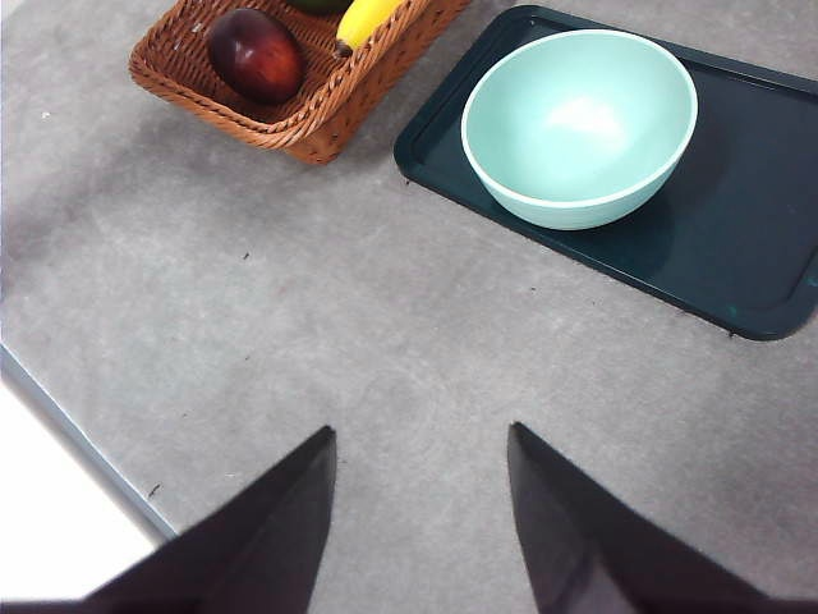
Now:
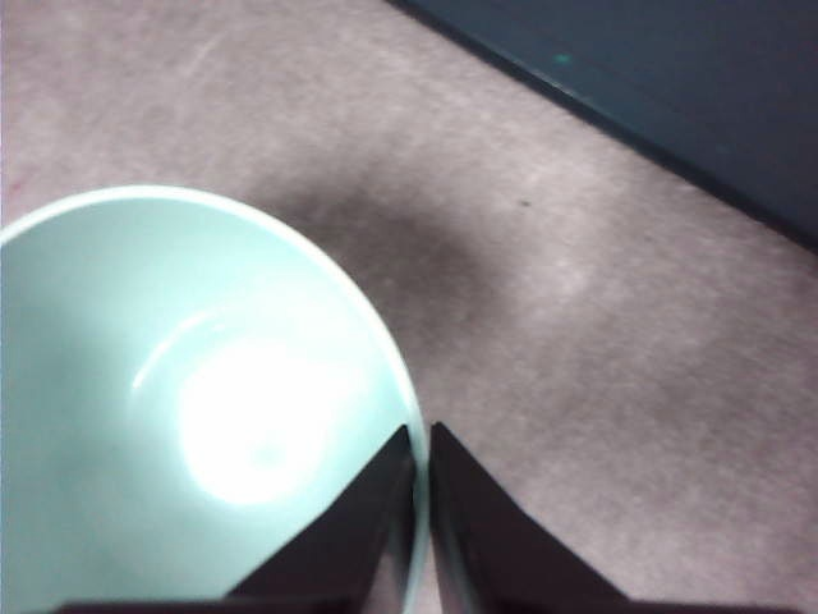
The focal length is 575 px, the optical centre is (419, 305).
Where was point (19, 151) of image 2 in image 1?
[287, 273]
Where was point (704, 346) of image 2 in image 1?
[624, 350]
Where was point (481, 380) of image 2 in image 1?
[510, 371]
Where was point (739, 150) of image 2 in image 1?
[632, 261]
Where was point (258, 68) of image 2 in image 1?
[406, 235]
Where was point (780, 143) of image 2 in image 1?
[651, 258]
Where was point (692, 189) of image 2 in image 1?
[613, 280]
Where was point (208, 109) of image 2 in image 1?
[381, 253]
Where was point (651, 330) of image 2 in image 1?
[596, 344]
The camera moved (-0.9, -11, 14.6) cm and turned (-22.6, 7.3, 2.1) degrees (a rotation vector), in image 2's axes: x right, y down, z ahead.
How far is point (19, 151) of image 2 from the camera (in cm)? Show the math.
Match in image 1: (287, 273)
Lens distortion: small
Without the rotation = (287, 273) rotated by (22.6, -7.3, -2.1) degrees = (181, 28)
Parallax in x = 181 - 19 = 162 px
Pixels from centre = 181 - 419 = -238 px
Depth = (focal length × move right - pixels from centre × move ahead) / parallax = (575 × (-0.9) - (-238) × 14.6) / 162 = (-517.5 - (-3474.8)) / 162 = 2957.3 / 162 = 18.3 cm
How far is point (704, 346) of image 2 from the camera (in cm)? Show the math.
Match in image 1: (624, 350)
Lens distortion: small
Without the rotation = (624, 350) rotated by (22.6, -7.3, -2.1) degrees = (549, 113)
Parallax in y = 113 - 346 = -233 px
Pixels from centre = 113 - 305 = -192 px
Depth = (focal length × move down - pixels from centre × move ahead) / parallax = (575 × (-11) - (-192) × 14.6) / (-233) = (-6325 - (-2803.2)) / (-233) = -3521.8 / (-233) = 15.1 cm
